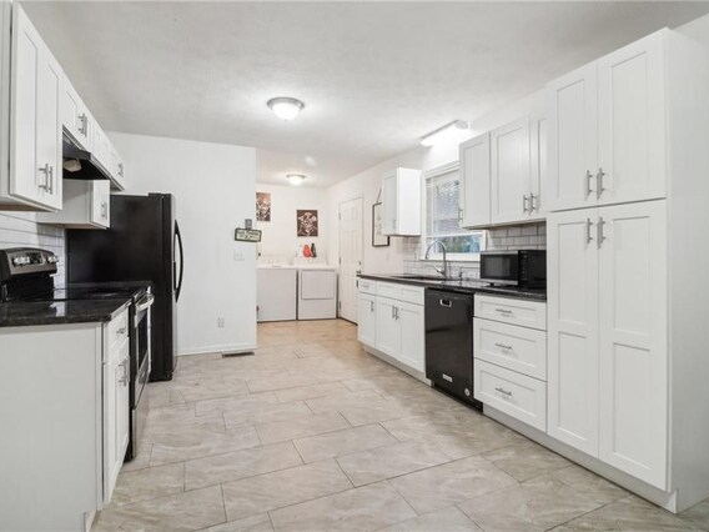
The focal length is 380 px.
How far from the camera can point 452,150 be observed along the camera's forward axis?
159 inches

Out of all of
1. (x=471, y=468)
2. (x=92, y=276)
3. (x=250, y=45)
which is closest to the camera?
(x=471, y=468)

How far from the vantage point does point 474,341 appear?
2.73 meters

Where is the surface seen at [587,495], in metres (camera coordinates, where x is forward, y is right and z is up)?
(1.82, 1.11, -1.09)

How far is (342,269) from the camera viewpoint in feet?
22.6

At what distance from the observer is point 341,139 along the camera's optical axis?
14.4 ft

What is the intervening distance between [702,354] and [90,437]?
266 cm

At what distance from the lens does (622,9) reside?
80.9 inches

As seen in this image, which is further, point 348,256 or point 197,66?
point 348,256

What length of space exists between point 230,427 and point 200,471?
522 millimetres

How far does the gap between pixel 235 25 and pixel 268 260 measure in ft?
16.9

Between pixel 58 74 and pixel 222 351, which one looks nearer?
pixel 58 74

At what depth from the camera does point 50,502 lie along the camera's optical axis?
147cm

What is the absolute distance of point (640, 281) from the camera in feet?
5.74

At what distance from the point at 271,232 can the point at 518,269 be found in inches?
206

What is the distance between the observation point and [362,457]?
2166 mm

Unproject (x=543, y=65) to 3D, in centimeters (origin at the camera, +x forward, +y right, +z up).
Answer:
(267, 131, 139)

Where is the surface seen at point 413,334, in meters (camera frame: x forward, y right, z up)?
(3.49, 0.54, -0.62)

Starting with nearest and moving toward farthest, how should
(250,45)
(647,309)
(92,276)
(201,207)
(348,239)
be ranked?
(647,309), (250,45), (92,276), (201,207), (348,239)

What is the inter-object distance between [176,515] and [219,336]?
2.94 m

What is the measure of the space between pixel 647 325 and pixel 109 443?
7.75ft

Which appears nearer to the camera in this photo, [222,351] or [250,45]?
[250,45]

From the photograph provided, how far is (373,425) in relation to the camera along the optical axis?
2588 millimetres
